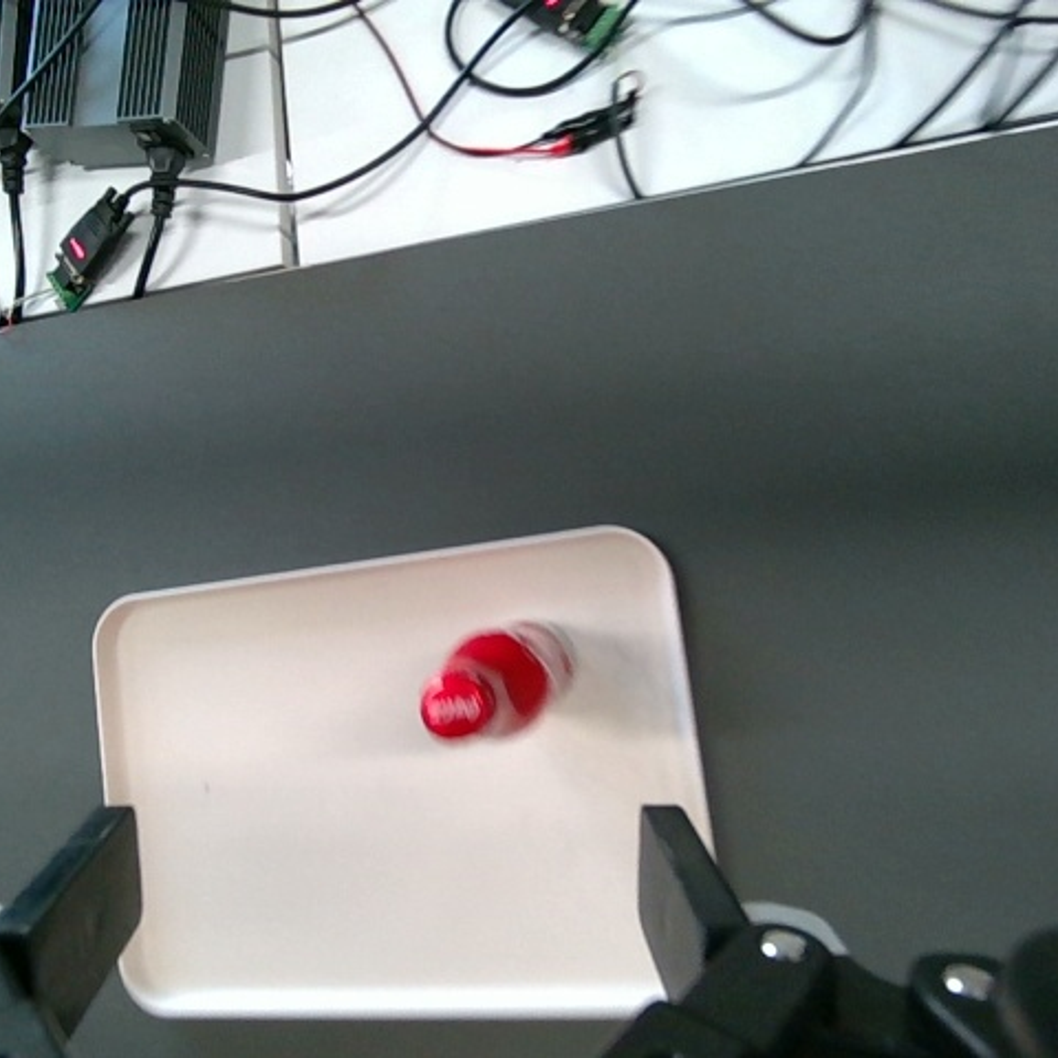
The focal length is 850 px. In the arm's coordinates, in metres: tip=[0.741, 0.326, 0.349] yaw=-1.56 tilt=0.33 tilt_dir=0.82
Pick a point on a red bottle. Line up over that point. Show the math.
Red bottle: pixel (486, 682)
Where the gripper would land: (544, 693)
Error right in the image ≈ -0.017 m
Error up in the image ≈ 0.009 m
Image right, in the arm's axes = (cos(yaw), sin(yaw)) = (cos(-1.56), sin(-1.56)) = (0.011, -1.000)
Image up, in the arm's axes = (-sin(yaw), cos(yaw)) = (1.000, 0.011)
Move = error right × image right + error up × image up = -0.017 × (0.011, -1.000) + 0.009 × (1.000, 0.011) = (0.009, 0.017) m
New position = tip + move = (0.741, 0.326) + (0.009, 0.017) = (0.750, 0.343) m
Length of the move = √(0.009² + 0.017²) = 0.019 m
Lined up already (within 0.02 m)? 0.019 < 0.02, so yes
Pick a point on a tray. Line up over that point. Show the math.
Tray: pixel (294, 862)
Where the gripper would land: (544, 693)
Error right in the image ≈ -0.169 m
Error up in the image ≈ -0.113 m
Image right, in the arm's axes = (cos(yaw), sin(yaw)) = (cos(-1.56), sin(-1.56)) = (0.011, -1.000)
Image up, in the arm's axes = (-sin(yaw), cos(yaw)) = (1.000, 0.011)
Move = error right × image right + error up × image up = -0.169 × (0.011, -1.000) + (-0.113) × (1.000, 0.011) = (-0.115, 0.168) m
New position = tip + move = (0.741, 0.326) + (-0.115, 0.168) = (0.626, 0.494) m
Length of the move = √((-0.115)² + 0.168²) = 0.204 m
Lined up already (within 0.02 m)? 0.204 ≥ 0.02, so no
